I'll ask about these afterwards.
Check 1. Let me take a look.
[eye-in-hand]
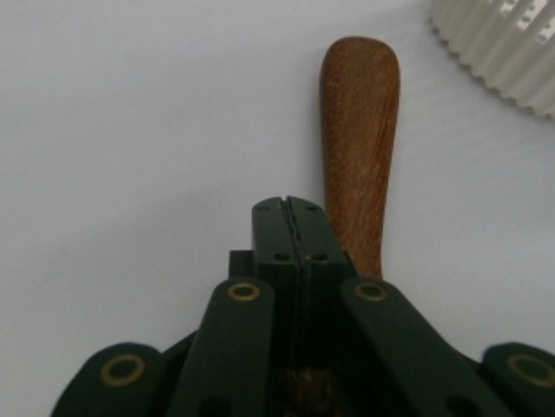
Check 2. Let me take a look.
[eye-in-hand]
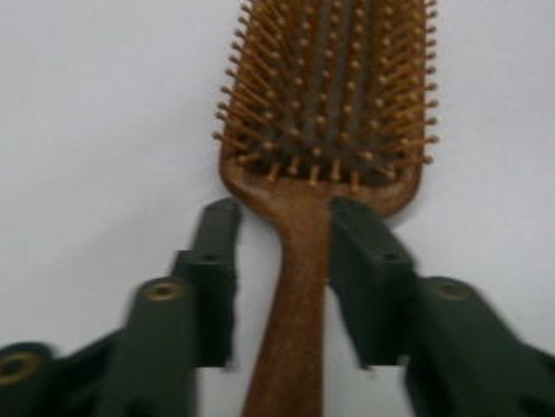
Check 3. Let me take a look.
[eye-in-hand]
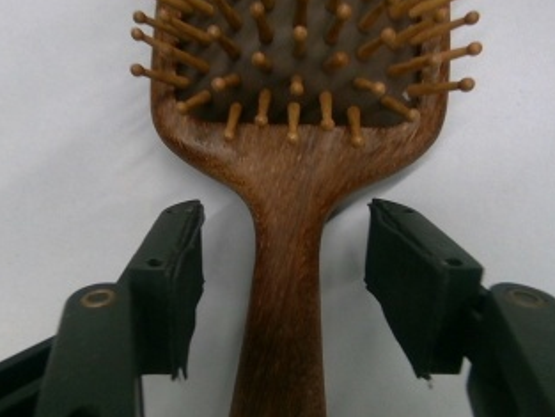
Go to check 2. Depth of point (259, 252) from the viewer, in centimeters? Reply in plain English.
The distance from the camera to point (259, 252) is 16.0 cm.
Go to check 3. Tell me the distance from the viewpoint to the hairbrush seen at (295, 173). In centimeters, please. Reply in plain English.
The hairbrush seen at (295, 173) is at a depth of 9.2 cm.
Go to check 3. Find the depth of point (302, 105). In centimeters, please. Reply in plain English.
Relative to the camera, point (302, 105) sits at a depth of 9.1 cm.
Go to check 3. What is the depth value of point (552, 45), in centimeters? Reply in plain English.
Point (552, 45) lies at roughly 12.2 cm from the camera.
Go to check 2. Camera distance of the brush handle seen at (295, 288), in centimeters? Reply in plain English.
Seen from the camera, the brush handle seen at (295, 288) lies at a depth of 12.4 cm.
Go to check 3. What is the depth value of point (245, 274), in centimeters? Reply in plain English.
Point (245, 274) lies at roughly 11.4 cm from the camera.
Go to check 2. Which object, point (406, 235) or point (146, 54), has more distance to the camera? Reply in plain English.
Between point (146, 54) and point (406, 235), the one that lies farther from the camera is point (146, 54).
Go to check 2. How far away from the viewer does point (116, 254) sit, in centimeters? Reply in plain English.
The estimated depth of point (116, 254) from the camera is 16.3 cm.
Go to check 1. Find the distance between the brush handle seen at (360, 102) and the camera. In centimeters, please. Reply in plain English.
Looking through the camera, the brush handle seen at (360, 102) is about 14.4 cm away.
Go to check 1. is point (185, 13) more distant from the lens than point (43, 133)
yes
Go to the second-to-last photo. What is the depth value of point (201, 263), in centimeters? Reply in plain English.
As far as I can tell, point (201, 263) is 7.4 cm from the camera.
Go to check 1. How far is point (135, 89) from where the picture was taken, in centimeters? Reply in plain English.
The image puts point (135, 89) at a depth of 16.0 cm.
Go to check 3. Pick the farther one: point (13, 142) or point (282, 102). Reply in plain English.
Of the two, point (13, 142) and point (282, 102), the farther is point (13, 142).
